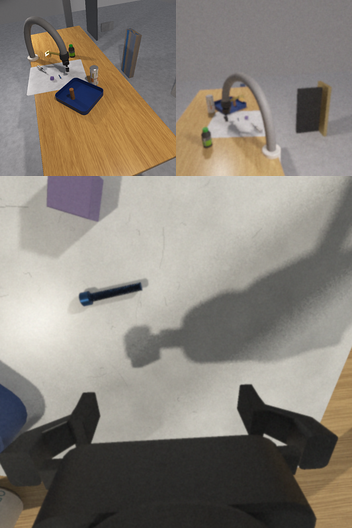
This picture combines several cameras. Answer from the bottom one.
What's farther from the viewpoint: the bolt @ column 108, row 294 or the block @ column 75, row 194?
the bolt
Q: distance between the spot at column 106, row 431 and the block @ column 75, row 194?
My estimate is 18.2 cm.
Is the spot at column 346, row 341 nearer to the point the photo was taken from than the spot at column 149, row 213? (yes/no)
no
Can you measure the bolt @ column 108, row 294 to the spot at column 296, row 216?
I get 12.9 cm.
